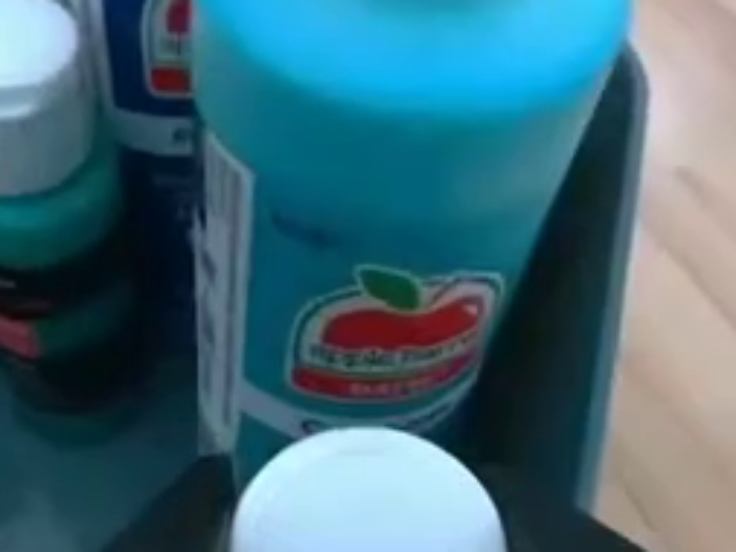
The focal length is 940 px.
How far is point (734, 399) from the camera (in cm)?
23.9
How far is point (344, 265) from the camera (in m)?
0.113
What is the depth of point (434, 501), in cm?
9.0
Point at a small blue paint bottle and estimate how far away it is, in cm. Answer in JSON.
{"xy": [411, 1], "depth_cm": 9.4}
